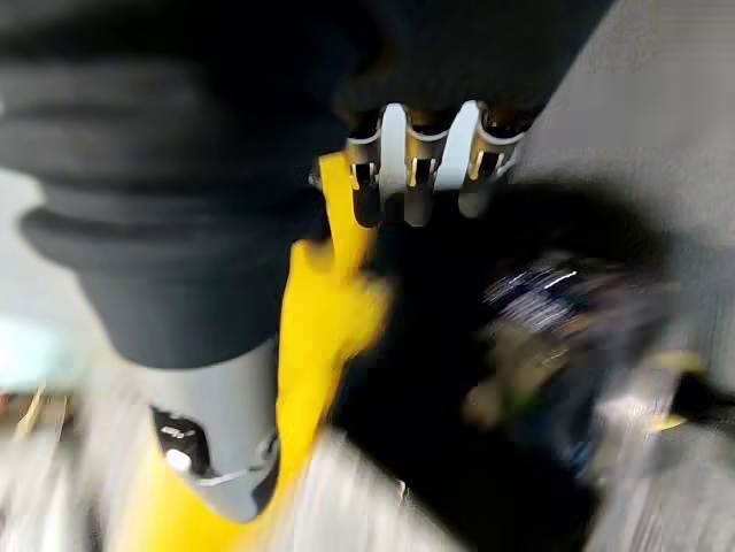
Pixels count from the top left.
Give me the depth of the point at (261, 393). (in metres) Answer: Roughly 0.066 metres.
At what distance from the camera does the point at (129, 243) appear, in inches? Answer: Roughly 1.9 inches.
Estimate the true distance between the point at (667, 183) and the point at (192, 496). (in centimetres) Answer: Roughly 67.7 centimetres.
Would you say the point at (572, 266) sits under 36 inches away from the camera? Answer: Yes.
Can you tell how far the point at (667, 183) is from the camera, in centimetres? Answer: Roughly 51.0 centimetres.
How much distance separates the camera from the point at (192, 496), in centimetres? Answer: Roughly 24.0 centimetres.
